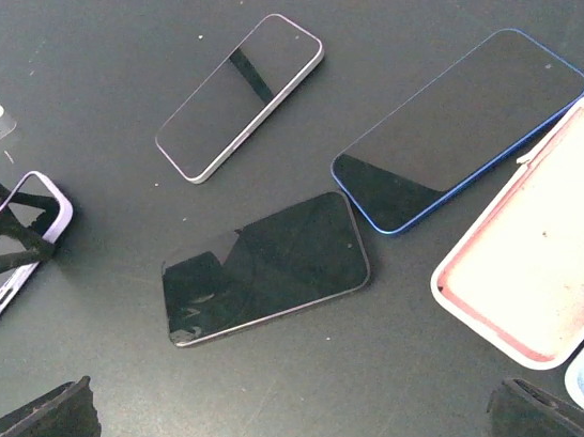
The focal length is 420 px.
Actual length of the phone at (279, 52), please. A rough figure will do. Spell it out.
fifteen centimetres
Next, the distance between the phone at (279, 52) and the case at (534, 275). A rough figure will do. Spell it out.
twenty-four centimetres
